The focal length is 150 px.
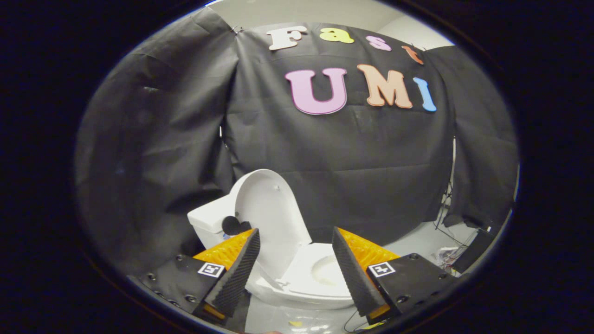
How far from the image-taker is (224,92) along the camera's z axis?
587mm

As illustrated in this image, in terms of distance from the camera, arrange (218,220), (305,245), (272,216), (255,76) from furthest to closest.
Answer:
(255,76) > (305,245) > (272,216) > (218,220)

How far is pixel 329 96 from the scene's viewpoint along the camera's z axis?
65.4 centimetres

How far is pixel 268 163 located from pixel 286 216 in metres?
0.330

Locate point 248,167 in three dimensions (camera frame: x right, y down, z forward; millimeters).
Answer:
(-260, -32, 737)

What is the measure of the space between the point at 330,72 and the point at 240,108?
1.712 feet

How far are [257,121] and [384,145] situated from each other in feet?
2.197

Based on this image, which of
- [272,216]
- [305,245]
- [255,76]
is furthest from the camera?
[255,76]

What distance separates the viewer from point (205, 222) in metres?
0.277

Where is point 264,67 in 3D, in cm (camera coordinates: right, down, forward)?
(-20.2, -68.5, 63.8)

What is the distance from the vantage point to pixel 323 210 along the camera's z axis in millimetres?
771

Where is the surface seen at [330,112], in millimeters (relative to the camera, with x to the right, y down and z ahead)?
(144, -342, 677)

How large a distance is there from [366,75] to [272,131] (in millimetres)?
618

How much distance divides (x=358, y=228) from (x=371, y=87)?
0.892 m

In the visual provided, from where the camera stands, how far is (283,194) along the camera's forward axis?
54.9 centimetres

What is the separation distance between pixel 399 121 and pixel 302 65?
634 mm

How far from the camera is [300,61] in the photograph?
607 mm

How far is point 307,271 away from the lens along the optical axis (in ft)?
1.400

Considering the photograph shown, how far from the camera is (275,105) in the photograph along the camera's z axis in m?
0.700

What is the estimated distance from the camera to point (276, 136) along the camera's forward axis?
0.728 meters

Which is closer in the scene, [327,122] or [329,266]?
[329,266]

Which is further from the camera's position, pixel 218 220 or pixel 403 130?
pixel 403 130

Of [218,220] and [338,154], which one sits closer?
[218,220]
